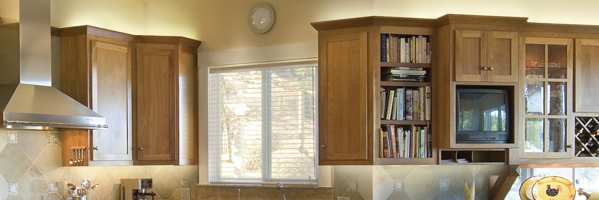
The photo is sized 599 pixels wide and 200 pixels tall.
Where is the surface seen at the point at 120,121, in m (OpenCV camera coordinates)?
(-1.50, 0.18, 5.80)

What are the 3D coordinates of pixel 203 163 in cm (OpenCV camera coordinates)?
(-85, 57, 616)

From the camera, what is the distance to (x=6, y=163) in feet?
17.3

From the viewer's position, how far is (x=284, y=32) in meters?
5.84

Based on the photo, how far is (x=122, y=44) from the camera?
5846 millimetres

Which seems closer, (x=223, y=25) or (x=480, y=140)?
(x=480, y=140)

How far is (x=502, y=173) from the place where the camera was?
17.8 feet

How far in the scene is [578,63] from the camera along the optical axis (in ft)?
17.6

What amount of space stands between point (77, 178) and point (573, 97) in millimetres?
4143

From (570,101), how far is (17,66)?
4216mm

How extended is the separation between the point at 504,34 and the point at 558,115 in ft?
2.67

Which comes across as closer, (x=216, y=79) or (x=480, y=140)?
(x=480, y=140)

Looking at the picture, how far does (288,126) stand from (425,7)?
1.52 meters

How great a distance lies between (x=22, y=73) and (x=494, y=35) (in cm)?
349

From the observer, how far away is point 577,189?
19.2 feet

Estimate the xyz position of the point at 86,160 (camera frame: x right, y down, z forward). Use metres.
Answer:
(-1.71, 0.48, 5.58)

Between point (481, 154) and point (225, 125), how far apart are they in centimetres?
224

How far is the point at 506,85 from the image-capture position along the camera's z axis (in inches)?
203

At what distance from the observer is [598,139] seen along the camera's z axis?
5.41 meters

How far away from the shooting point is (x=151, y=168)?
6.41 m
